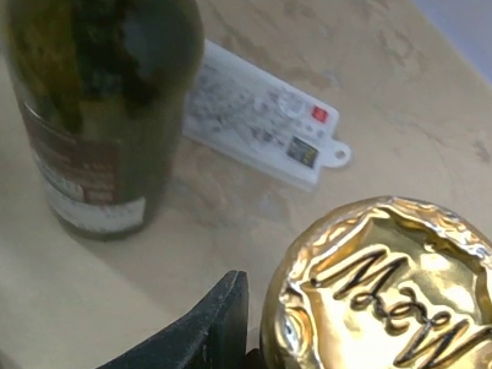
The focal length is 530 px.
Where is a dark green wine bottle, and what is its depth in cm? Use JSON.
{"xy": [102, 41], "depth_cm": 17.4}
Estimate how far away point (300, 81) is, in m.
0.45
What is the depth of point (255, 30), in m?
0.45
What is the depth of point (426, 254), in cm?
9.1
